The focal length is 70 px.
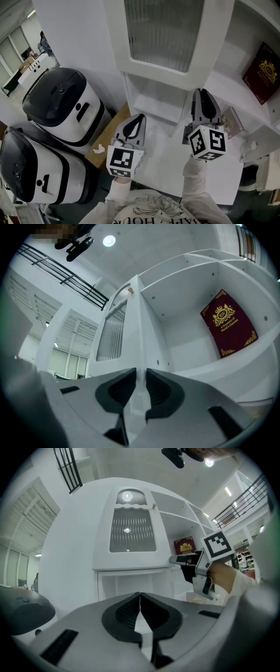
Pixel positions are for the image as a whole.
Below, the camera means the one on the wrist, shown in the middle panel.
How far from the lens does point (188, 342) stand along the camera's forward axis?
0.951ft

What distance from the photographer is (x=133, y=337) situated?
149 mm

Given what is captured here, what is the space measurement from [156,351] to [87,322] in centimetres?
196.2

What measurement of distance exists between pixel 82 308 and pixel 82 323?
66.6 centimetres

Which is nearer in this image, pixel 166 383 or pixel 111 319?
pixel 166 383

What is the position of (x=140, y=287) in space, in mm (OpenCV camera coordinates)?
(-3, -242, 287)

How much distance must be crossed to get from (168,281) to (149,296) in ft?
0.348

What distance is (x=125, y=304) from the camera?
0.900 feet

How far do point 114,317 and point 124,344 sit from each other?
7.79 inches

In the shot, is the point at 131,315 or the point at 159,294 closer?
the point at 131,315

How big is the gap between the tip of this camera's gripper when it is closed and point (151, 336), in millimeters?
104

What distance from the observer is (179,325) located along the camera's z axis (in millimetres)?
351

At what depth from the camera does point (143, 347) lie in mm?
133

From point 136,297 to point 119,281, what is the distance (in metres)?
4.480

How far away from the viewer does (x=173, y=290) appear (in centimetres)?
24.4

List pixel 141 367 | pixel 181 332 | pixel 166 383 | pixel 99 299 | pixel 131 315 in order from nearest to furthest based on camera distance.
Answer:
1. pixel 166 383
2. pixel 141 367
3. pixel 131 315
4. pixel 181 332
5. pixel 99 299

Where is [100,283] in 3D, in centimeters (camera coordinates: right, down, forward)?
(-220.0, -287.7, 272.4)

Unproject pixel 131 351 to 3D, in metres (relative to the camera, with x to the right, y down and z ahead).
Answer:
(-0.021, 0.035, 0.139)

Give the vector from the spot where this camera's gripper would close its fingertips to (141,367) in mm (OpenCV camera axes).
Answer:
(8, 7, 10)

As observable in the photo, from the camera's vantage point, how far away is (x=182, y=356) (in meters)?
0.283

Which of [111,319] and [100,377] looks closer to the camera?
[100,377]

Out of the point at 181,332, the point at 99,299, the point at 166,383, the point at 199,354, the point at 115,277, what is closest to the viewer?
the point at 166,383

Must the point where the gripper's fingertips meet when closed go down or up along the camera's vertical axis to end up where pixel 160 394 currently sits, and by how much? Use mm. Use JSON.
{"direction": "down", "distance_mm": 19}

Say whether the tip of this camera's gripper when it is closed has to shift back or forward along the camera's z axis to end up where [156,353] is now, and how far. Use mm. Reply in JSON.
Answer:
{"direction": "forward", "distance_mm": 60}

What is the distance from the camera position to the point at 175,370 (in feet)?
0.901

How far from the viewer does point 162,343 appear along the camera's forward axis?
0.278 m

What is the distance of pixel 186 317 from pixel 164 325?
143mm
